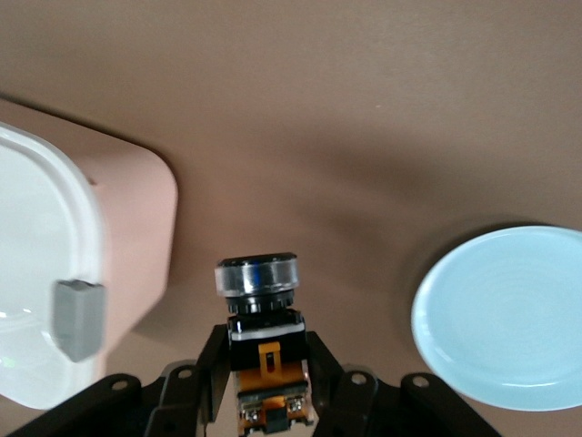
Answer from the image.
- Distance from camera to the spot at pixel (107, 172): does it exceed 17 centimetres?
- Yes
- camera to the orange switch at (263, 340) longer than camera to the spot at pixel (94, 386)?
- Yes
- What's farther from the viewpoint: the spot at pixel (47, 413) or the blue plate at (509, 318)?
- The blue plate at (509, 318) lies farther out.
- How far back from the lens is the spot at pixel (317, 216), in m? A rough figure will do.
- Somewhere near 0.35 metres.
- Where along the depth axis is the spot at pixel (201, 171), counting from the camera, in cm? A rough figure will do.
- It's roughly 36 centimetres from the lens.
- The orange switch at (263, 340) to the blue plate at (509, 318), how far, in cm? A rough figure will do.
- Roughly 29 centimetres.
